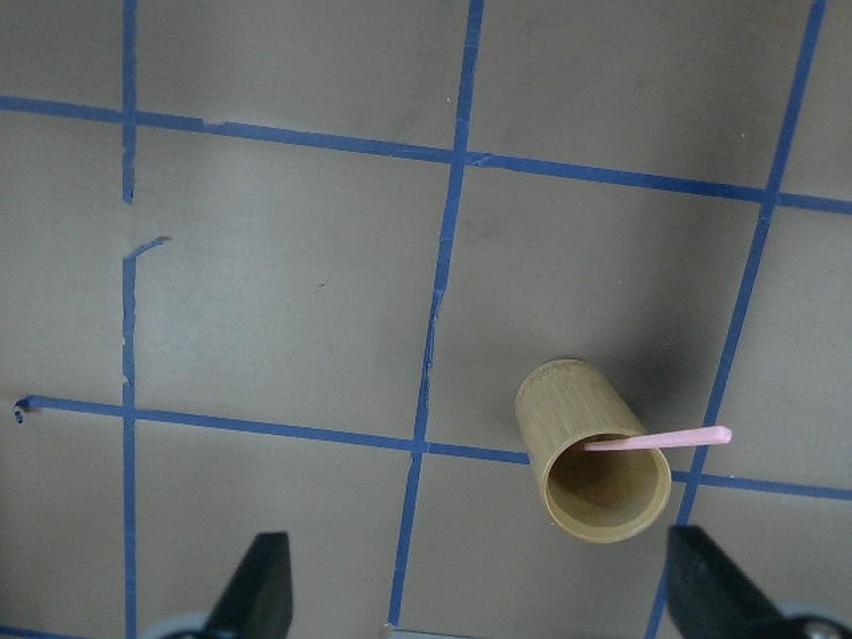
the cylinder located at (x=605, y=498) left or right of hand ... right
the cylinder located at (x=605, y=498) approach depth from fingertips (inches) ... 11
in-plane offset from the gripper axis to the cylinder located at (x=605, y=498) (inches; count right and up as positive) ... 4, -4
